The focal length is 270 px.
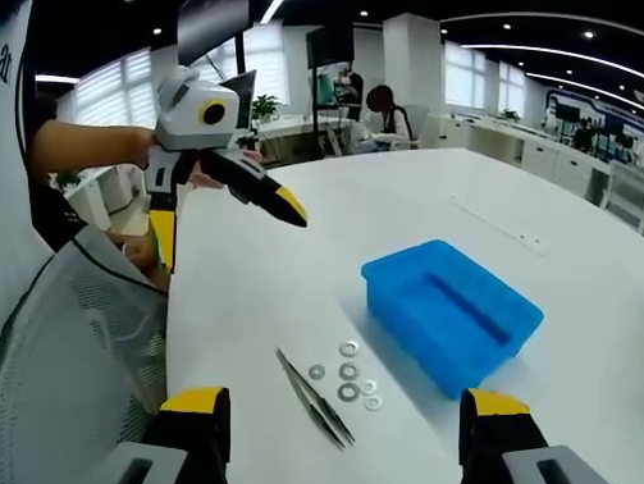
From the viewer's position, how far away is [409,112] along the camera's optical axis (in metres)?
2.234

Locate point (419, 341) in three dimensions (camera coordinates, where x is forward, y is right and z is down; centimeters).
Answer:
(21.6, 8.5, 8.7)

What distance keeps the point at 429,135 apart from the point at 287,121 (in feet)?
7.111

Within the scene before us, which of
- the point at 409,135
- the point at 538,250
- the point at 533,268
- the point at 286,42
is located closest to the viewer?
the point at 533,268

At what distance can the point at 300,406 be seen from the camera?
202 mm

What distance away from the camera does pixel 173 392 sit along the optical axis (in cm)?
21.3

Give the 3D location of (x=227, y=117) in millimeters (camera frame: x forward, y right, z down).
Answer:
(234, -94, -123)

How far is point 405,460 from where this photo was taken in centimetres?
14.9

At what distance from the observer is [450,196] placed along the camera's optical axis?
0.585 m

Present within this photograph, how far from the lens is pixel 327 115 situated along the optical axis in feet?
7.400

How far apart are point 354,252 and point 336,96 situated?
183.1 centimetres

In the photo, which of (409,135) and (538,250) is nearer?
(538,250)

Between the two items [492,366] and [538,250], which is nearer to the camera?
[492,366]

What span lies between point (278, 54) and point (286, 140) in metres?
2.527

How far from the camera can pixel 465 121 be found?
2.729 meters

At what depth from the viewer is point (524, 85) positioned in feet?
13.719

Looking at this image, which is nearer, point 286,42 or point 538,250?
point 538,250

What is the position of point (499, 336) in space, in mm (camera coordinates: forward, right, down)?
(235, 192, 99)

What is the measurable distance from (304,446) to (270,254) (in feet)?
0.966

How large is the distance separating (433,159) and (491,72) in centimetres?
569.6

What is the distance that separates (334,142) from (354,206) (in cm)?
201.8

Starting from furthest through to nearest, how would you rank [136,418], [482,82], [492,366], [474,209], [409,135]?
[482,82] > [409,135] > [474,209] > [136,418] > [492,366]

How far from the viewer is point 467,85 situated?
13.955 feet
